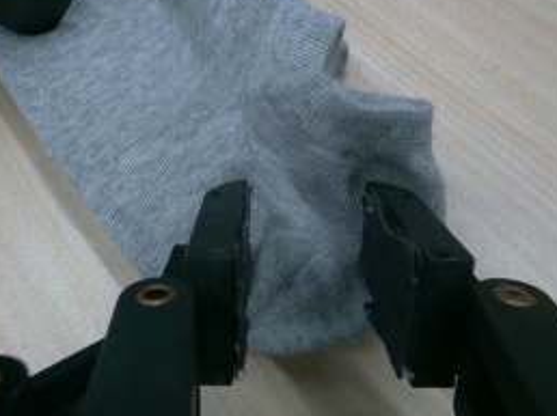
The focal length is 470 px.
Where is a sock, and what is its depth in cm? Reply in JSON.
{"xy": [156, 95], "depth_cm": 11.9}
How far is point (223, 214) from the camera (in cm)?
8.1
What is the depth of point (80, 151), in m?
0.11
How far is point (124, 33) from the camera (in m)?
0.13
